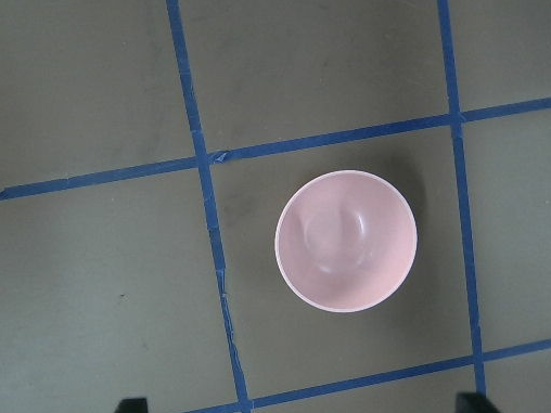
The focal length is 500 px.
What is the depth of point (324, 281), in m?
0.46
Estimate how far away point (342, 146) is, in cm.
45.9
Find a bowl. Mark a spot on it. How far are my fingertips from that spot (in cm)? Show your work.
Where the fingertips would meet: at (299, 407), depth ≈ 16.0 cm
Bowl: at (344, 245), depth ≈ 46.8 cm
Ahead = object depth − fingertip depth = 46.8 − 16.0 = 30.8 cm
Right of the fingertips ≈ 6.5 cm
Down from the fingertips ≈ -4.0 cm
Total distance = √(ahead² + right² + down²) = √(30.8² + 6.5² + (-4.0)²) = 31.7 cm
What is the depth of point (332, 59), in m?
0.45
